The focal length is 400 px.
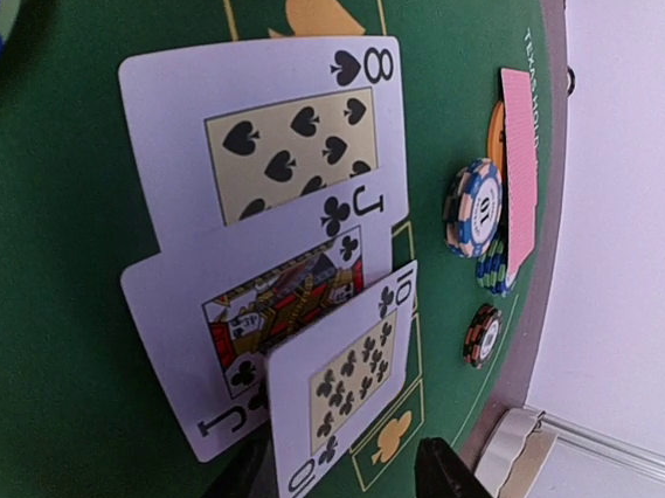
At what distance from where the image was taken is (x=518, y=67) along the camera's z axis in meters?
0.199

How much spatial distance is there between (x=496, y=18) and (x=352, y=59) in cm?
11.7

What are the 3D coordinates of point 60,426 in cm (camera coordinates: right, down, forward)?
(-5.8, 3.8, 6.5)

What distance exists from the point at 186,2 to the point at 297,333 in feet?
0.274

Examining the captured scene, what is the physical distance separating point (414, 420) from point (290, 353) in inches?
5.29

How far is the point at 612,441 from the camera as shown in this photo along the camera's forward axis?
497 millimetres

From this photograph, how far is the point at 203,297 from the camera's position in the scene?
0.286ft

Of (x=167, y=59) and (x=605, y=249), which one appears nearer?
(x=167, y=59)

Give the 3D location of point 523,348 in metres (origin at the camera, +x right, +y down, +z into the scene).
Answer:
(0.215, 0.113, 0.403)

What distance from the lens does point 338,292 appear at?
0.123 m

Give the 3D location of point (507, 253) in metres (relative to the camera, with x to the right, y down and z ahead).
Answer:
(0.096, 0.002, 0.203)

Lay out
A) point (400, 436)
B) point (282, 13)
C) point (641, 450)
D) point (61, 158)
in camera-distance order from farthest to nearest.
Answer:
1. point (641, 450)
2. point (400, 436)
3. point (282, 13)
4. point (61, 158)

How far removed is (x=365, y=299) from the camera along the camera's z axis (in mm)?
125

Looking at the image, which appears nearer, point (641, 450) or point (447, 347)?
point (447, 347)

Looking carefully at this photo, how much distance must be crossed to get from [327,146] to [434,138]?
2.27 inches

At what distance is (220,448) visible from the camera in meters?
0.101

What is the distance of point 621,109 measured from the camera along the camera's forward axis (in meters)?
0.319

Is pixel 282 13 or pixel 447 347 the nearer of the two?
pixel 282 13

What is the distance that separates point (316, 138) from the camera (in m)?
0.101

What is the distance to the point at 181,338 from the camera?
85mm

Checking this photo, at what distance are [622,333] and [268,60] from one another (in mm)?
552

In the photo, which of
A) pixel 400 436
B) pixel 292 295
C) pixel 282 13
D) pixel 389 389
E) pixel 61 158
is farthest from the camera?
pixel 400 436

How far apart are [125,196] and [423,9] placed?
0.383 ft
